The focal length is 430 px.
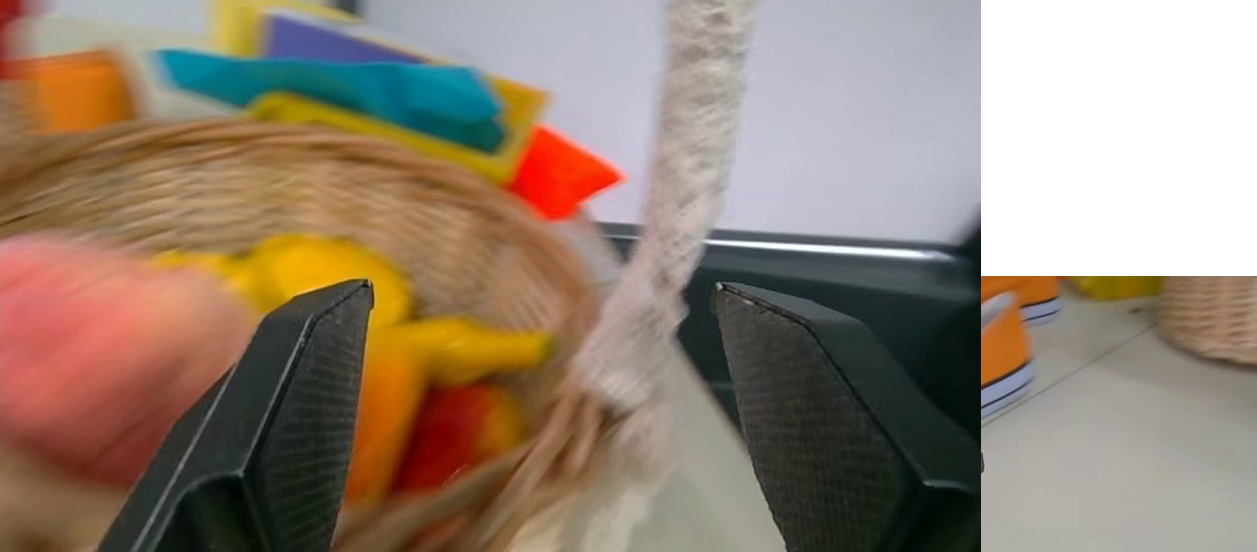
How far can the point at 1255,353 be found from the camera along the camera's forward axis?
431 millimetres

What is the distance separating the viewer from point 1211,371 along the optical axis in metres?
0.45

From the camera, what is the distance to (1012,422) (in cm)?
33.8

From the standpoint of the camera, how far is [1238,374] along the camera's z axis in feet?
1.47

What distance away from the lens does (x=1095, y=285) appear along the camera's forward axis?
0.61 meters

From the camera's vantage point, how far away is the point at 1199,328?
1.488ft

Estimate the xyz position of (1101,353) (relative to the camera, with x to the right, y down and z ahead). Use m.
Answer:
(-0.019, -0.064, 0.467)

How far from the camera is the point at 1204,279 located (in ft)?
1.43

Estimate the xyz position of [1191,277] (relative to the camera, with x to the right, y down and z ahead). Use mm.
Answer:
(72, -137, 449)

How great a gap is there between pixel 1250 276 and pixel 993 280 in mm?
255

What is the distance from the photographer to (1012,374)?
0.36 meters

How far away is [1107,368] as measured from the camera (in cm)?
43.5

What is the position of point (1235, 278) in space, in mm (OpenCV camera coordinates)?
(108, -126, 416)
